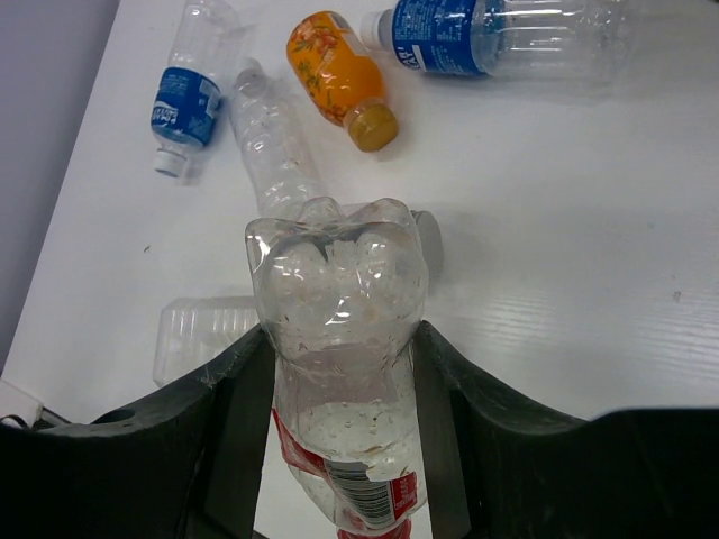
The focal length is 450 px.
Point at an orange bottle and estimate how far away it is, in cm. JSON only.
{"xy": [333, 66], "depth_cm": 35.6}
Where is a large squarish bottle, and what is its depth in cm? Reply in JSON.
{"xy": [340, 280], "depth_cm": 12.5}
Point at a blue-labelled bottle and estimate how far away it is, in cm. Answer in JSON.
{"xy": [185, 109], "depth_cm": 47.9}
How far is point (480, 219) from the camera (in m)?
0.33
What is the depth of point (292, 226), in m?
0.14
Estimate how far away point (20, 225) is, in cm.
68.8
